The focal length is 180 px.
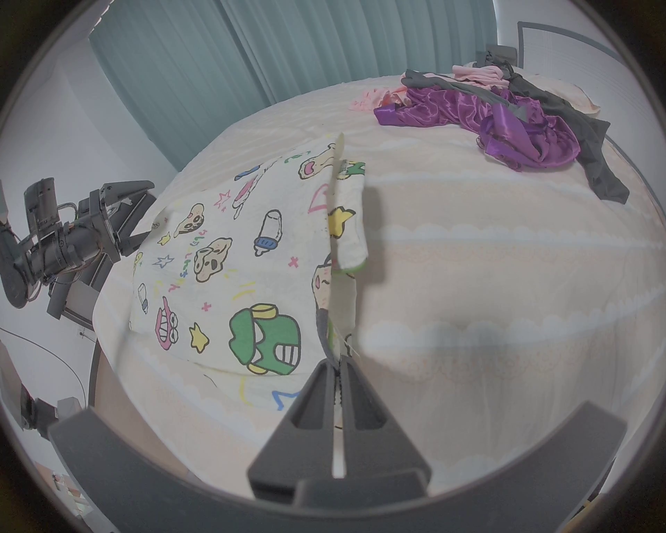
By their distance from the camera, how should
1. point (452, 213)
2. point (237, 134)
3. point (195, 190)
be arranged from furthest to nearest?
point (237, 134) > point (195, 190) > point (452, 213)

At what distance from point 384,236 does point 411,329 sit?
7.3 cm

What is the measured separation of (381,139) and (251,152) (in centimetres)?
31.3

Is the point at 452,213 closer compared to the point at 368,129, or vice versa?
the point at 452,213

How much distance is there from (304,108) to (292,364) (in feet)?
2.42

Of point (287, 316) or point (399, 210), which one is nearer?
point (287, 316)

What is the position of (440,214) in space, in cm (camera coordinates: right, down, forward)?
(8.9, -4.3, 13.4)

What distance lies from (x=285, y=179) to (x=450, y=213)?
137 millimetres

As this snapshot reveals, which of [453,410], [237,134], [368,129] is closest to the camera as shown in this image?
[453,410]

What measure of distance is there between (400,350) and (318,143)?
0.17 metres

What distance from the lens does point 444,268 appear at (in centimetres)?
11.1

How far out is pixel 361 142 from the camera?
0.23 metres

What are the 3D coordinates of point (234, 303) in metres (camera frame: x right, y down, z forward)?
(-0.067, 0.025, 0.112)

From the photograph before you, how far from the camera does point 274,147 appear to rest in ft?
1.07

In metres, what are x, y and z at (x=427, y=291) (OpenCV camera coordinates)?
(0.061, 0.016, 0.107)

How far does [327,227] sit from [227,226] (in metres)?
0.11

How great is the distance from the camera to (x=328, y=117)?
13.76 inches

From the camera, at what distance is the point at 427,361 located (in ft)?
0.28

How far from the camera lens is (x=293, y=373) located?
9.5 centimetres

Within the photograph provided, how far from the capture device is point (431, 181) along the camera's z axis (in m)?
0.15

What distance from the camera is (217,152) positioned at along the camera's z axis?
1.731 ft

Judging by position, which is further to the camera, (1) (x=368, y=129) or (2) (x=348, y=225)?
(1) (x=368, y=129)

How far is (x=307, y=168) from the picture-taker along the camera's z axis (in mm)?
120
